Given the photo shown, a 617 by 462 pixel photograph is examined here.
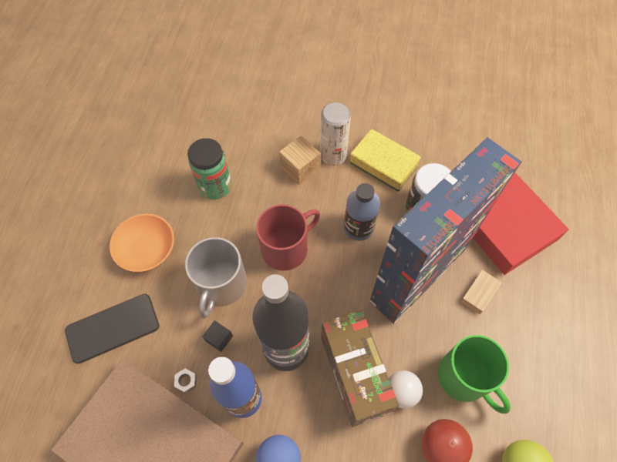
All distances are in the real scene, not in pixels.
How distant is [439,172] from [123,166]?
0.609 m

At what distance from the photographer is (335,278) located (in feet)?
3.061

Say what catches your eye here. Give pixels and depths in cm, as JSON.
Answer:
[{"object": "jar", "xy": [210, 169], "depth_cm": 91.0}, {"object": "box", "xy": [518, 227], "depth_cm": 92.5}]

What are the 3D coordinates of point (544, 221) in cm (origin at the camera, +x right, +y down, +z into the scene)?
(41.9, -1.7, 93.0)

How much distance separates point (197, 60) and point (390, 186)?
1.714ft

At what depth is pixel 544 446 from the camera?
80.9 centimetres

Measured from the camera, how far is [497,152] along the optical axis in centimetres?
69.6

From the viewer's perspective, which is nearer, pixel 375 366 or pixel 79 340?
pixel 375 366

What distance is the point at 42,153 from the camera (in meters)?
1.055

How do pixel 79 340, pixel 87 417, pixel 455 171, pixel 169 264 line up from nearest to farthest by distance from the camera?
pixel 455 171, pixel 87 417, pixel 79 340, pixel 169 264

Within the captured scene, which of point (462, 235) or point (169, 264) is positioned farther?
point (169, 264)

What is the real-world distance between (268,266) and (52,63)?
0.694 m

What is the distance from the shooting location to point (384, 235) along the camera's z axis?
970 mm

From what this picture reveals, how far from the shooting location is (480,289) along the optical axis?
2.957ft

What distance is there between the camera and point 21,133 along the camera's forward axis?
1.077 meters

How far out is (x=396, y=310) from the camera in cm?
84.2

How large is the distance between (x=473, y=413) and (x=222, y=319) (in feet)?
1.435

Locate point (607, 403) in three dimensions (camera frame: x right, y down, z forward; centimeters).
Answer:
(47.7, 27.6, 83.6)
